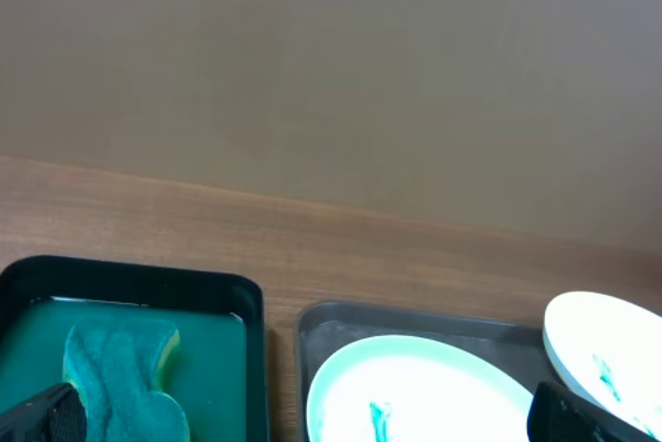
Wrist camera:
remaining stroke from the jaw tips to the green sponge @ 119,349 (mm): 154
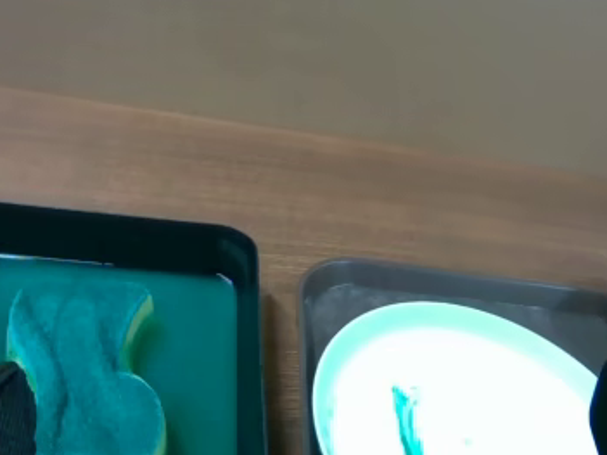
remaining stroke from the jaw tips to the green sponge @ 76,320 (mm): 152
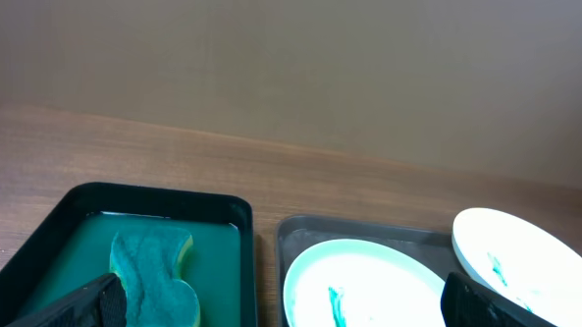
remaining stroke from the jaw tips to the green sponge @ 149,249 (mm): 152
